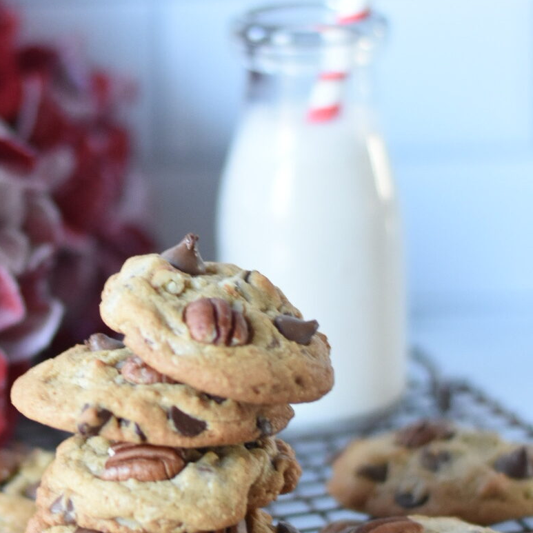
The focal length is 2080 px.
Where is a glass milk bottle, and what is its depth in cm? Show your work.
Location: (321, 200)
Opposite edges: (284, 7), (361, 422)
Size in the image = sqrt((361 - 284)**2 + (422 - 7)**2) = 422 px
True size ~ 14.6 cm
Depth = focal length * true size / size in the image = 2080 * 14.6 / 422 = 72.0 cm
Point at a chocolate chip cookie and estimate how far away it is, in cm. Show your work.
Location: (136, 400)
Opposite edges: (17, 378), (283, 427)
Size in the image = sqrt((283 - 17)**2 + (427 - 378)**2) = 270 px
True size ~ 7.1 cm
Depth = focal length * true size / size in the image = 2080 * 7.1 / 270 = 54.7 cm
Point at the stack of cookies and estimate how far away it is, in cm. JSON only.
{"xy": [163, 454], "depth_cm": 54.7}
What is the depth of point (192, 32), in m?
0.840
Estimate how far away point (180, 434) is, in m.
0.537
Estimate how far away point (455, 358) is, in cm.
82.6
